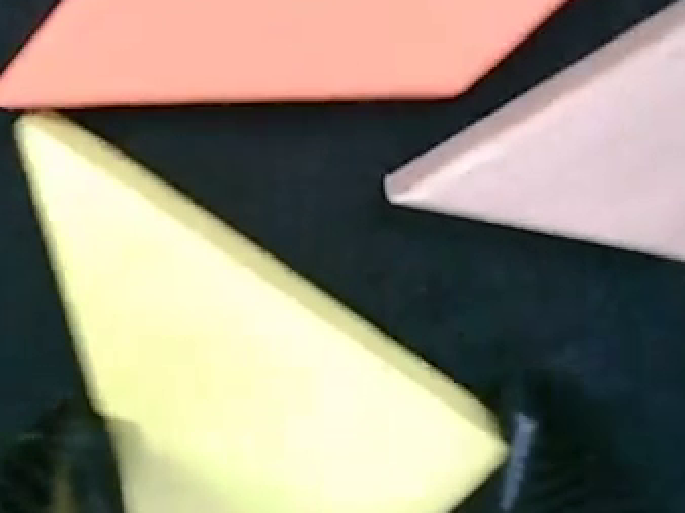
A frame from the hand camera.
[request] Straight-line distance, the surface at (x=230, y=43) to the yellow triangle seen at (x=238, y=424) in cm? Format: JSON
[reply] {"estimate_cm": 4.5}
[request] How far back from the lens is the yellow triangle seen at (x=238, y=424) in cm? Format: JSON
[reply] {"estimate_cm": 10.8}
[request] Please report the distance between the lens and the surface at (x=469, y=292). Measure in cm. Format: JSON
[reply] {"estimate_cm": 11.0}
[request] Is the surface at (x=230, y=43) further back in the scene than the surface at (x=586, y=262)? Format: JSON
[reply] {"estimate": false}
[request] please estimate depth for the surface at (x=531, y=98)
Measure in cm. Format: JSON
[reply] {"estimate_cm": 9.9}
[request] What's the camera's distance to the surface at (x=311, y=248) in cm? Format: JSON
[reply] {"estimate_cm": 10.7}
[request] Estimate how far from the lens the surface at (x=219, y=118) is. Measure in cm. Format: JSON
[reply] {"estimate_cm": 10.0}
